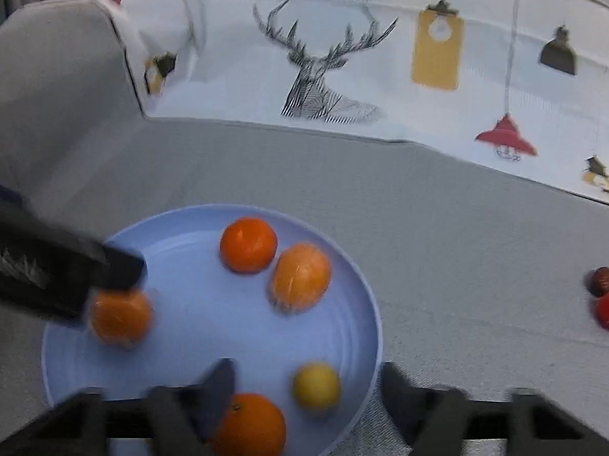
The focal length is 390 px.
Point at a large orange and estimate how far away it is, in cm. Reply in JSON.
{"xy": [247, 241], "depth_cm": 25.1}
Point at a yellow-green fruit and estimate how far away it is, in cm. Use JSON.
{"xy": [315, 384], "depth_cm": 18.8}
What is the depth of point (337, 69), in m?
0.445
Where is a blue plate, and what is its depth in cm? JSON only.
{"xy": [213, 313], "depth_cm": 23.7}
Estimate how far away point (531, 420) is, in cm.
7.3
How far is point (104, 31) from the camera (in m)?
0.322
